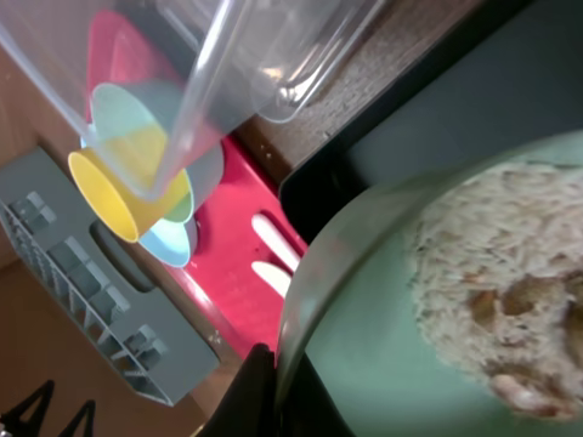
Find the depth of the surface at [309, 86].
About 8.5in.

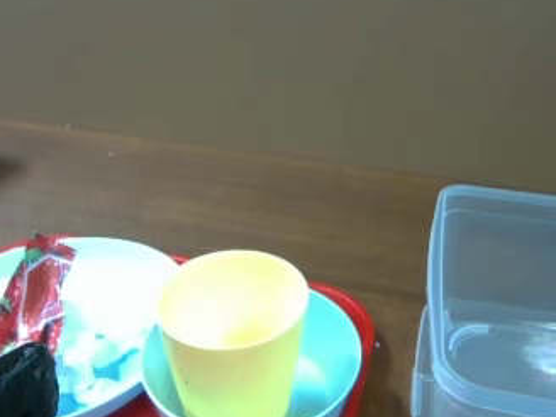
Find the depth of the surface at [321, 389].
About 13.1in.

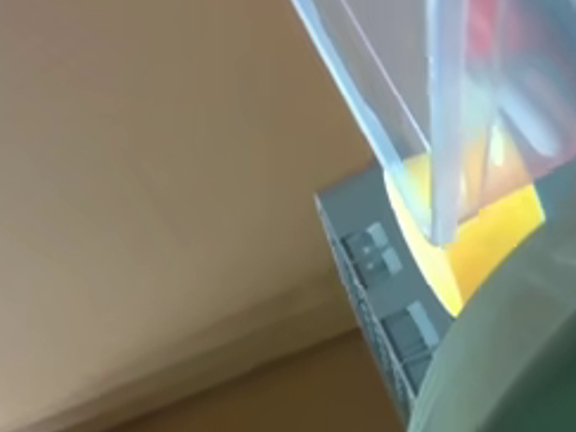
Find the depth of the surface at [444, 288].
About 13.5in.

